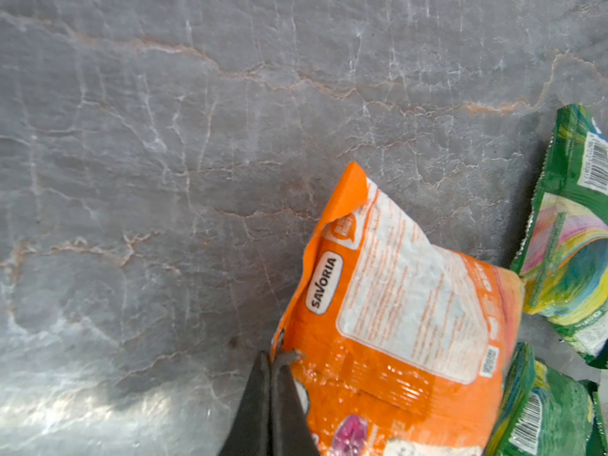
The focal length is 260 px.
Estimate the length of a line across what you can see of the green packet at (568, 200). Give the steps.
Physical span ≈ 15.8 cm
Edges: (568, 105), (568, 342)
Span in pixels = 342 - 105 = 237 px
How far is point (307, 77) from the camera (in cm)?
11.2
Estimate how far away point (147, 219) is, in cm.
9.3
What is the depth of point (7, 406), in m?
0.082
